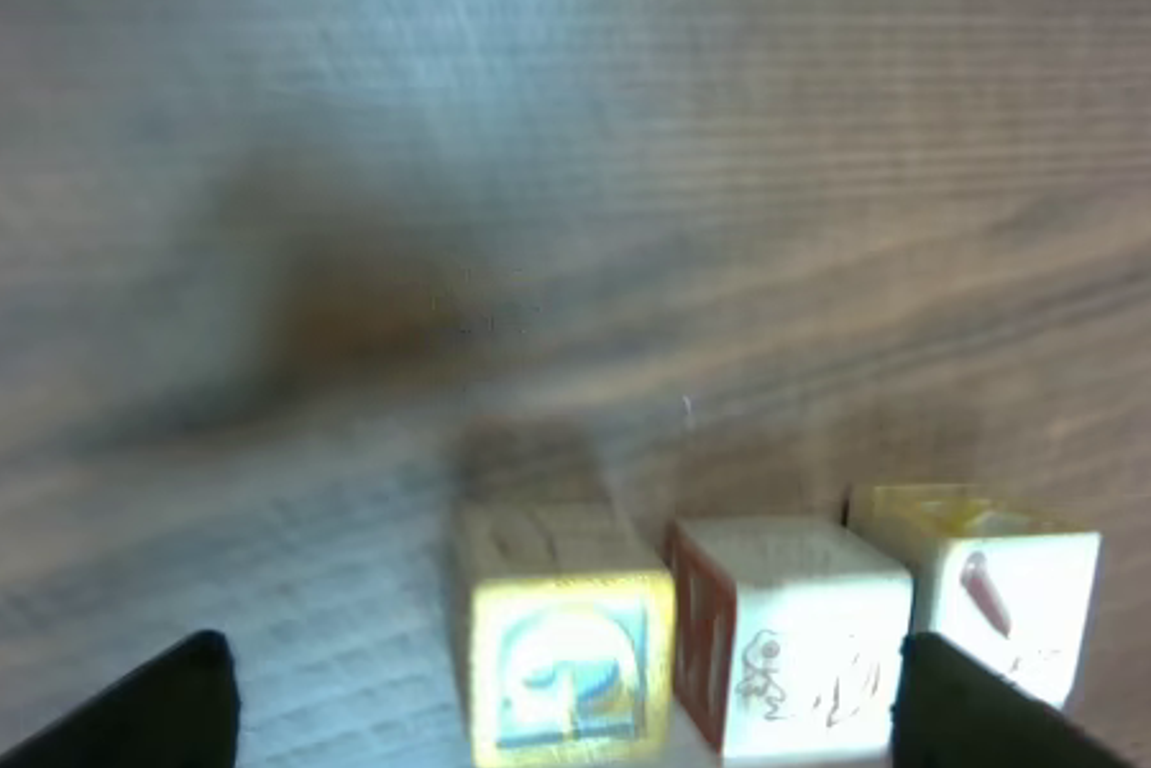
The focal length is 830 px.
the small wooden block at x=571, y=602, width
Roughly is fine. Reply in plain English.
Edge to edge, the small wooden block at x=571, y=602 spans 3 centimetres.
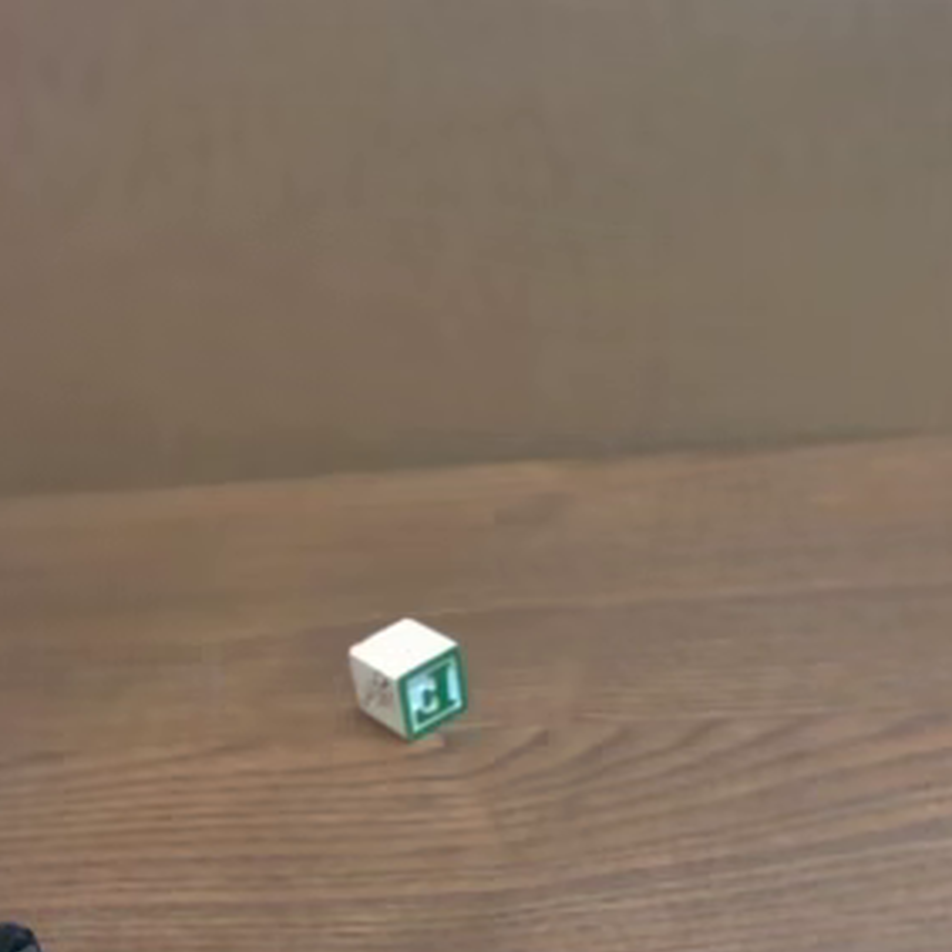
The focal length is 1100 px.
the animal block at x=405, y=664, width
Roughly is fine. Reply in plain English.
Edge to edge, the animal block at x=405, y=664 spans 4 centimetres.
